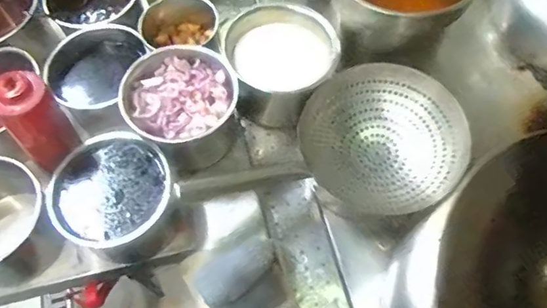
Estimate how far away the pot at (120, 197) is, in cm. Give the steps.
Edge pixels: (45, 197), (178, 197)
Actual size ≈ 18.5 cm
Size in the image = 178 - 45 = 133 px
Focal length ≈ 490 px
Distance = focal length · actual size / size in the image = 490 · 18.5 / 133 = 68.2 cm
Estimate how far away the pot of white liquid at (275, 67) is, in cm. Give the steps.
Edge pixels: (280, 2), (280, 127)
Actual size ≈ 20.9 cm
Size in the image = 127 - 2 = 125 px
Distance = focal length · actual size / size in the image = 490 · 20.9 / 125 = 81.9 cm
